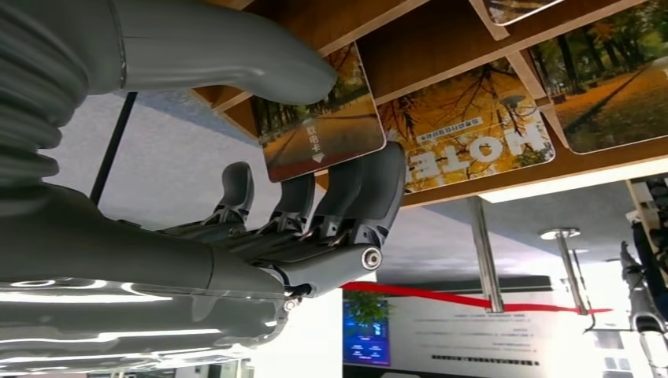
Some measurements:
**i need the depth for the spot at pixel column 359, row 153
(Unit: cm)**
12.1

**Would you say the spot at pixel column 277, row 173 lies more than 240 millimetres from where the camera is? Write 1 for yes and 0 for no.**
0

